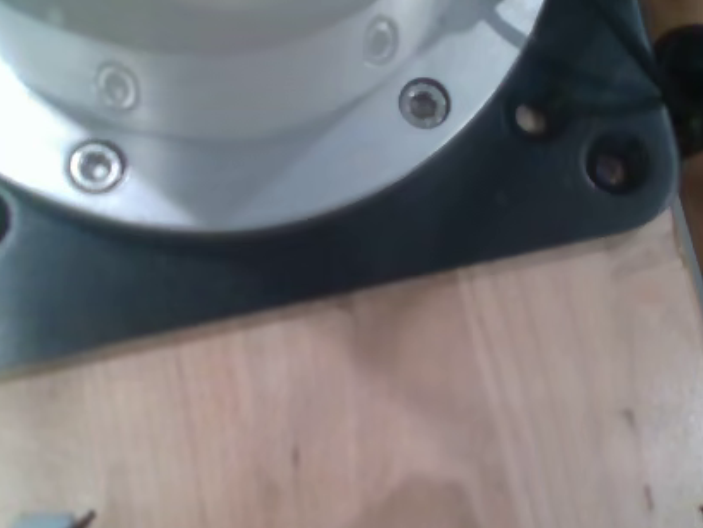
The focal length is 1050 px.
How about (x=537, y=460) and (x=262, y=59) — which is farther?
(x=537, y=460)

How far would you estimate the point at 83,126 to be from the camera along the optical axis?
139mm

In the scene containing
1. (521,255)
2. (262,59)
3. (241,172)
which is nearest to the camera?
(262,59)

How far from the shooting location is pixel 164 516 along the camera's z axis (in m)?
0.179

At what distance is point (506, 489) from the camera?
0.601 feet

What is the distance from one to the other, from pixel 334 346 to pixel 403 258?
0.024m

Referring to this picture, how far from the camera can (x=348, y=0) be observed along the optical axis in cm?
9.9

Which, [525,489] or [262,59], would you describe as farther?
[525,489]

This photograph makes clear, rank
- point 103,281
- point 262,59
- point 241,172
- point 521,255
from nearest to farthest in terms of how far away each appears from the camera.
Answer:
point 262,59 → point 241,172 → point 103,281 → point 521,255

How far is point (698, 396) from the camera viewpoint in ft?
0.614

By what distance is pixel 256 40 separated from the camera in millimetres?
102

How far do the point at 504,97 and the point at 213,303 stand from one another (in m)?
0.058

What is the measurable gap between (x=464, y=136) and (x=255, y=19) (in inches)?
3.11

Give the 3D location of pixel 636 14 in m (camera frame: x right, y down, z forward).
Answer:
(0.052, -0.045, 0.188)

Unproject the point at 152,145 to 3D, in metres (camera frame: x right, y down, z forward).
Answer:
(-0.025, -0.015, 0.135)

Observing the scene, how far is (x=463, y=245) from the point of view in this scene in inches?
7.28

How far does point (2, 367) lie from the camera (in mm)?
175

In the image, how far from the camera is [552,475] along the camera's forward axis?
0.184 m

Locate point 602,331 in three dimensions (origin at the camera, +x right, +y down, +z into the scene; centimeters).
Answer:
(4.6, 1.2, 18.8)

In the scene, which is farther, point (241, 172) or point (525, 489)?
point (525, 489)

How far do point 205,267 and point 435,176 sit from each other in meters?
0.040

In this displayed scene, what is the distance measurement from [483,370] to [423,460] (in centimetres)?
1.9

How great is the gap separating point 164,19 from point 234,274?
0.241ft
